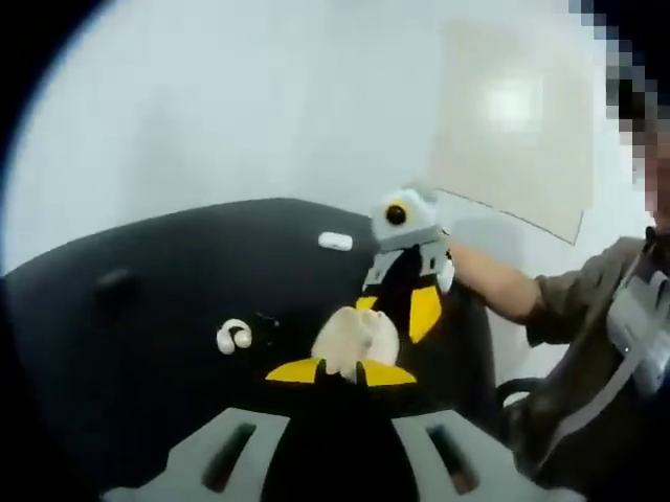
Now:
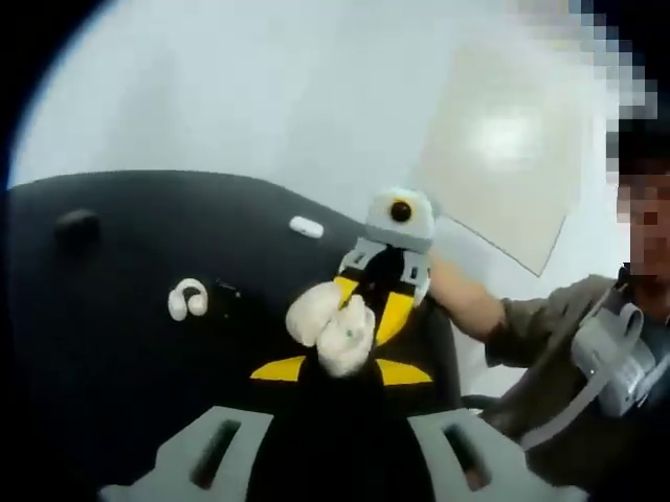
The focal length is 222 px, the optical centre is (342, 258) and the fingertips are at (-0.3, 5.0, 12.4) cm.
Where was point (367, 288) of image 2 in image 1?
[395, 292]
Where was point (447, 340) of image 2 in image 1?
[483, 328]
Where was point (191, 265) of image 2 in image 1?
[230, 302]
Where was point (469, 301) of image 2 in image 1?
[501, 285]
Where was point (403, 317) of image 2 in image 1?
[435, 308]
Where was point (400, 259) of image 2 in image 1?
[418, 256]
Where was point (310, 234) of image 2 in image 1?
[341, 248]
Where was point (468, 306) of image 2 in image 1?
[501, 290]
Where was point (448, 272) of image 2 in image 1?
[476, 258]
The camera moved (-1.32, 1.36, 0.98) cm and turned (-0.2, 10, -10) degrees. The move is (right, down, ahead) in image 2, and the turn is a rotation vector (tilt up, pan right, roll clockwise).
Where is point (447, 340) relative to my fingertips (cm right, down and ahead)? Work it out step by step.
Match in image 1: (483, 328)
Lens distortion: too large to triangulate
Depth ≈ 22.4 cm
Right of the camera ≈ 12.2 cm
Down from the camera ≈ 9.5 cm
From the fingertips = (right, down, depth) − fingertips = (12.2, 9.5, 22.4) − (-0.3, 5.0, 12.4) = (12.5, 4.5, 10.0) cm
Between the fingers? no
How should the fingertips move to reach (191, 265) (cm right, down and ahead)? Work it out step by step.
Match in image 1: (230, 302)
Lens distortion: too large to triangulate
Depth ≈ 16.0 cm
Right of the camera ≈ -13.1 cm
Down from the camera ≈ 0.6 cm
From the fingertips = (right, down, depth) − fingertips = (-13.1, 0.6, 16.0) − (-0.3, 5.0, 12.4) = (-12.8, -4.4, 3.6) cm
Between the fingers? no
